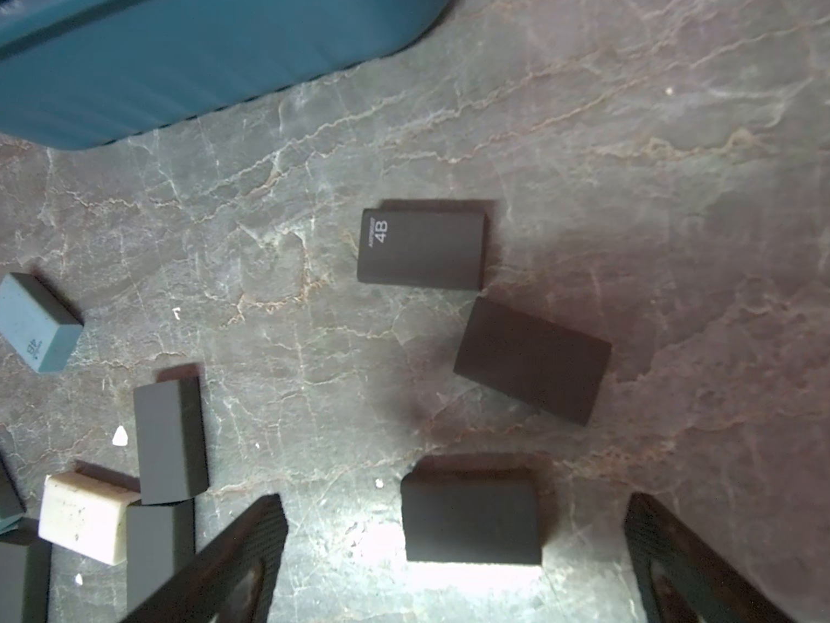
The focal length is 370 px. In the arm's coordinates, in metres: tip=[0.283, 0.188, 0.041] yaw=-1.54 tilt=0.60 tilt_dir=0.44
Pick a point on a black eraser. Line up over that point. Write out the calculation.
Black eraser: pixel (469, 517)
Where the gripper would land: (475, 487)
Offset right in the picture: about -0.001 m
Offset up in the picture: about -0.009 m
Picture right, in the arm's axes = (cos(yaw), sin(yaw)) = (cos(-1.54), sin(-1.54)) = (0.031, -1.000)
Picture up, in the arm's axes = (-sin(yaw), cos(yaw)) = (1.000, 0.031)
Move = offset right * picture right + offset up * picture up = -0.001 * (0.031, -1.000) + (-0.009) * (1.000, 0.031) = (-0.009, 0.001) m
New position = tip + move = (0.283, 0.188) + (-0.009, 0.001) = (0.274, 0.189) m
Length of the move = sqrt((-0.009)^2 + 0.001^2) = 0.009 m
Lined up before moving (within 0.02 m)? 0.009 < 0.02, so yes
